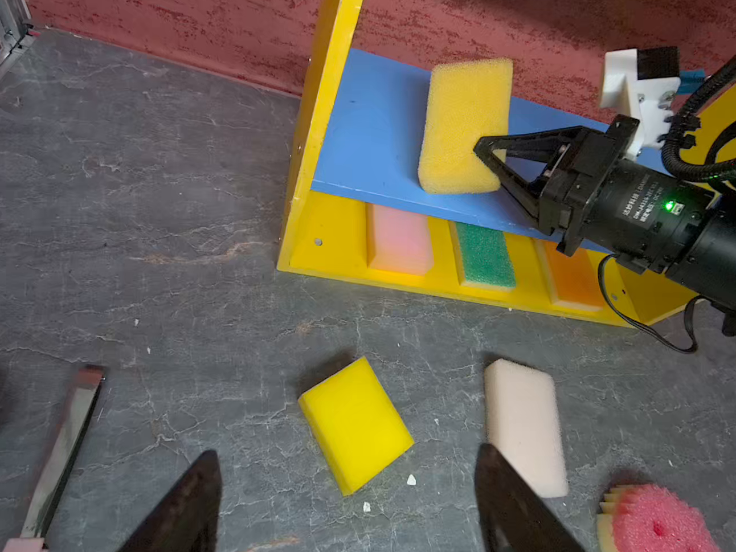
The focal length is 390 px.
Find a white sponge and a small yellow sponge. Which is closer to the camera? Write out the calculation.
White sponge: at (520, 399), depth ~ 40.0 cm
Small yellow sponge: at (354, 420), depth ~ 34.0 cm
Depths: 34.0 < 40.0
Closer to the camera: small yellow sponge
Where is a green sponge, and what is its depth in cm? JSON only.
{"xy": [483, 261], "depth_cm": 47.8}
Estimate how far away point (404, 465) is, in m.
0.362
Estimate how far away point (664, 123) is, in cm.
27.5
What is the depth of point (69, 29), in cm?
55.7
